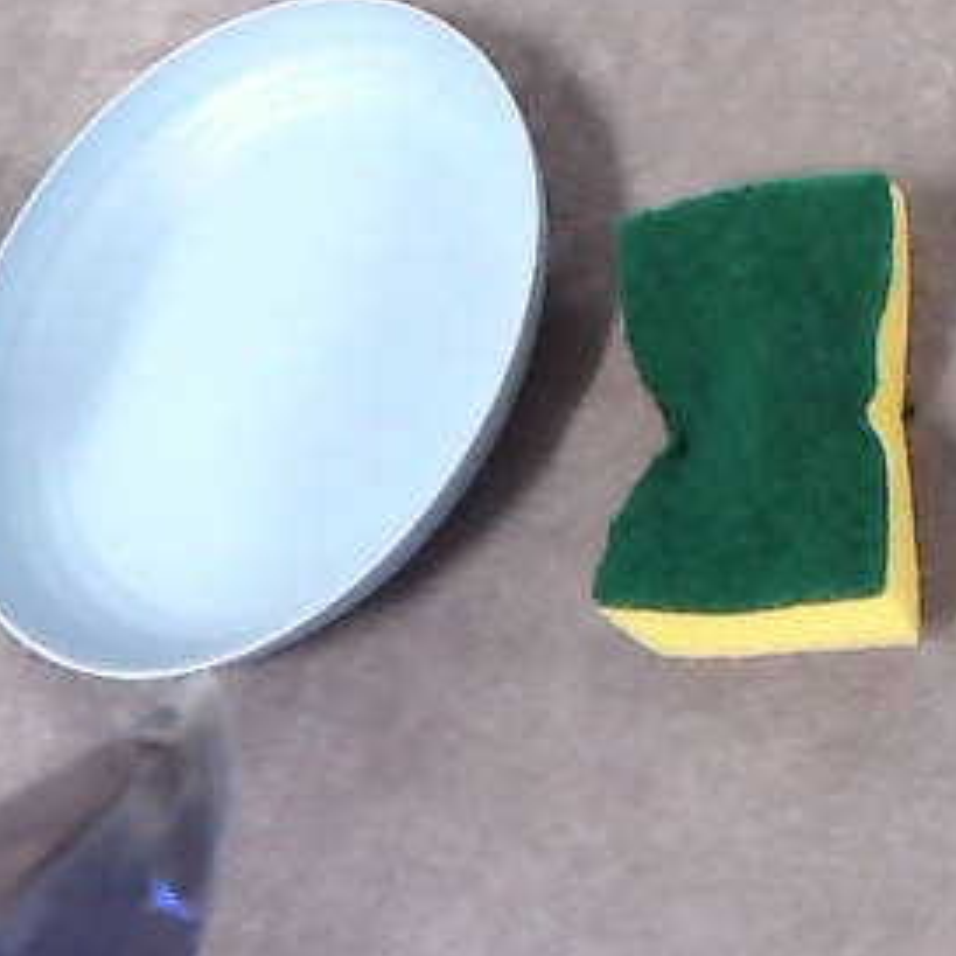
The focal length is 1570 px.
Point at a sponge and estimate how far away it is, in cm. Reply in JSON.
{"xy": [772, 414], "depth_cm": 33.4}
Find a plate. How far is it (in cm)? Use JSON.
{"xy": [243, 379], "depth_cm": 44.7}
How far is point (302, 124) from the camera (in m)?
0.469
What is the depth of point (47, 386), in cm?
47.8
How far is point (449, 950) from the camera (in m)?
0.361
